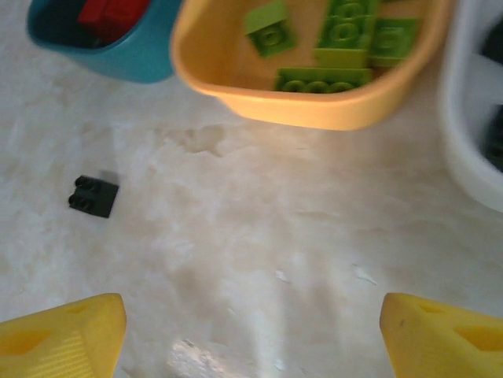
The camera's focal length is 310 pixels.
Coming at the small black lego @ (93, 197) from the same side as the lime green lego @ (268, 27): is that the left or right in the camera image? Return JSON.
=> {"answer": "right"}
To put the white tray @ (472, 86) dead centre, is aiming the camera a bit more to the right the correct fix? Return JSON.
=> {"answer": "yes"}
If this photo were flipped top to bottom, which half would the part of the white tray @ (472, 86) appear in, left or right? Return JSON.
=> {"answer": "right"}
